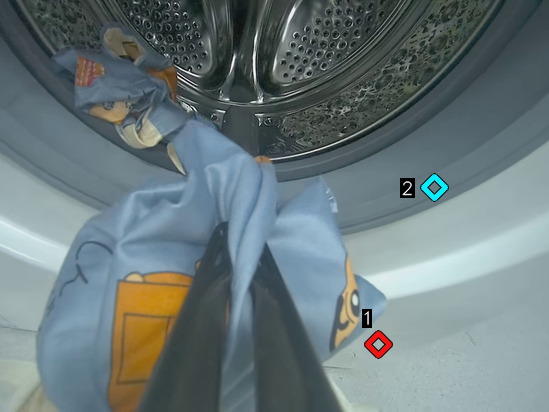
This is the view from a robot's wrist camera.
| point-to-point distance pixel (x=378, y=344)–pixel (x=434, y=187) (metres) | 0.25 |
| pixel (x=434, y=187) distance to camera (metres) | 0.17 |
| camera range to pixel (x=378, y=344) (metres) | 0.34 |
